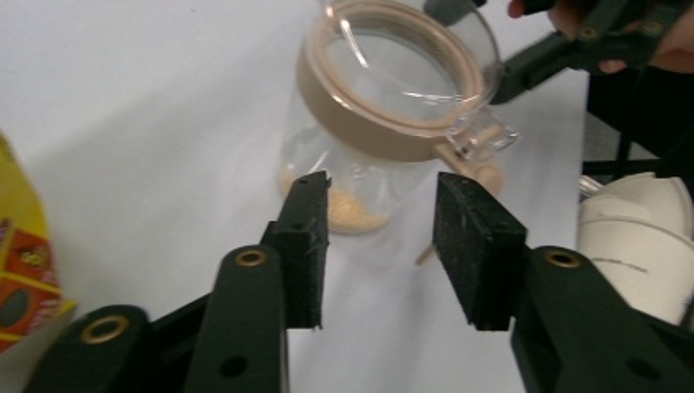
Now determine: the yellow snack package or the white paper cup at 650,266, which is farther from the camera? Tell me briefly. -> The white paper cup lies farther out.
